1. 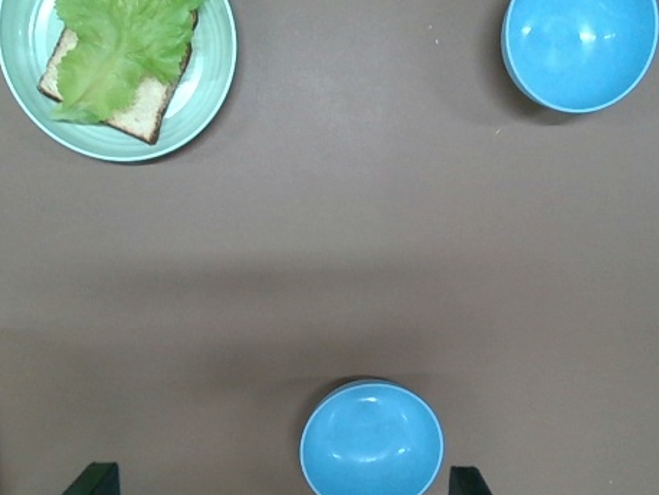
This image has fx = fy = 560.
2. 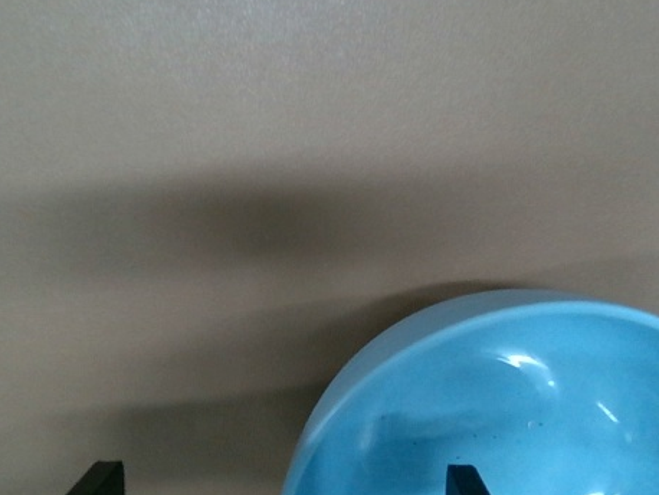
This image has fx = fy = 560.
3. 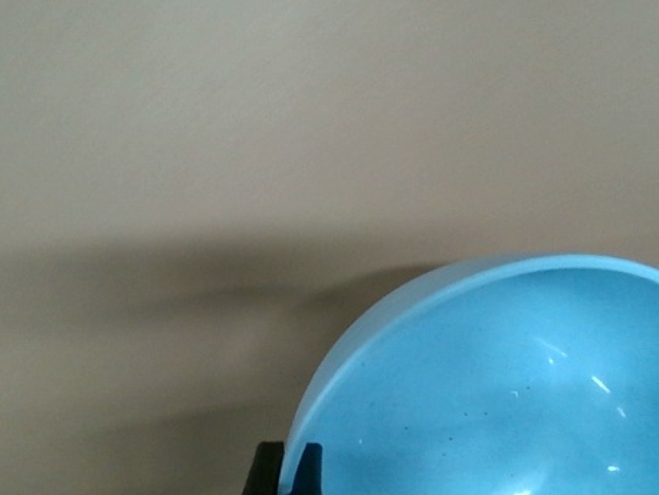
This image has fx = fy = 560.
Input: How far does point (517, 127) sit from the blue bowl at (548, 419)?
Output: Roughly 10.1 centimetres.
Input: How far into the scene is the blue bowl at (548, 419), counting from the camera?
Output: Roughly 17.7 centimetres.
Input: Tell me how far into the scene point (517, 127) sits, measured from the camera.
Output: Roughly 20.2 centimetres.
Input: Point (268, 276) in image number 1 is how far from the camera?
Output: Roughly 53.5 centimetres.
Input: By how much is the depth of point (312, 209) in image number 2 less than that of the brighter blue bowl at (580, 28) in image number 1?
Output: 35.1 centimetres.
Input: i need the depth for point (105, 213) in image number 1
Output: Roughly 51.5 centimetres.
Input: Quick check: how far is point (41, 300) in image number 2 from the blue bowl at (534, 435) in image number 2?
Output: Roughly 16.5 centimetres.
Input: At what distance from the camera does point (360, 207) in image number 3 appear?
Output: Roughly 19.7 centimetres.
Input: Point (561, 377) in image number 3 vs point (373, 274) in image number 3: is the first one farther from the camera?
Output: No.
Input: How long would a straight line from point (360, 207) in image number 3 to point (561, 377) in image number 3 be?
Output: Roughly 8.6 centimetres.
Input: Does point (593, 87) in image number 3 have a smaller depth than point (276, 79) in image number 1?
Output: Yes.
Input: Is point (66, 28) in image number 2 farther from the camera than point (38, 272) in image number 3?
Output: No.
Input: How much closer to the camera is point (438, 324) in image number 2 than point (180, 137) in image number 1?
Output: 34.4 centimetres.
